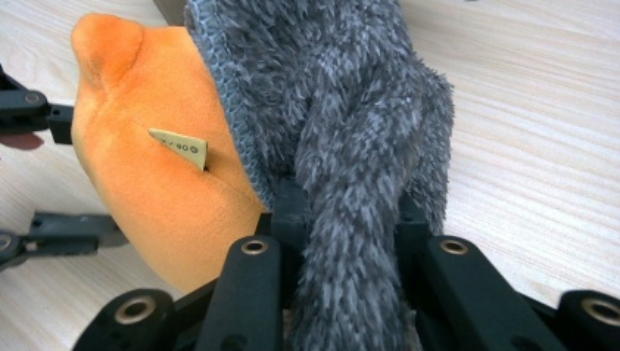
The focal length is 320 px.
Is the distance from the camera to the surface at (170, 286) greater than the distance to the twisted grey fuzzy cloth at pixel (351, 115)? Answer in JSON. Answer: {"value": true}
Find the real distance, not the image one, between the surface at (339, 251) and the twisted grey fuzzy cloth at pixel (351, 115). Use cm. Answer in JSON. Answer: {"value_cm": 4.0}
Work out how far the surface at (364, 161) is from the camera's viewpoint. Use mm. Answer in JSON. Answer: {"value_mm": 81}
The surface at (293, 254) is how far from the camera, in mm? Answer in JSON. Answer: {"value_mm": 79}
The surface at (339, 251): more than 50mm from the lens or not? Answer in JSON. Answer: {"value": true}
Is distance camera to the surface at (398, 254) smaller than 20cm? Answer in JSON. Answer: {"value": true}
